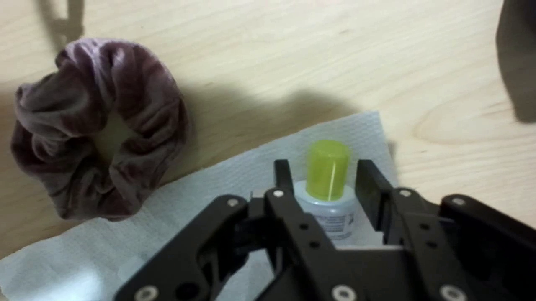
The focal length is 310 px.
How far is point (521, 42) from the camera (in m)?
0.16
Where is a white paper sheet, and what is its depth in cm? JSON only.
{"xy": [176, 215], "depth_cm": 19.9}
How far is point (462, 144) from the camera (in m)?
0.18
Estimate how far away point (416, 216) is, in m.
0.10
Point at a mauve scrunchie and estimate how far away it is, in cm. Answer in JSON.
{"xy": [84, 113], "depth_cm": 14.2}
